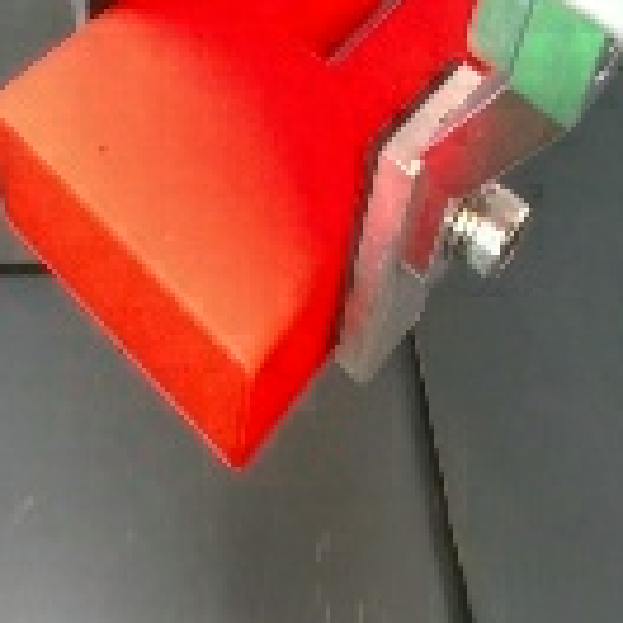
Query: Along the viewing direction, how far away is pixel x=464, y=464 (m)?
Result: 0.313
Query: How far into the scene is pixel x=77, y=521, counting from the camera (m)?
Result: 0.291
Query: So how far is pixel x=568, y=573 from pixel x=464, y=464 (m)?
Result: 0.051
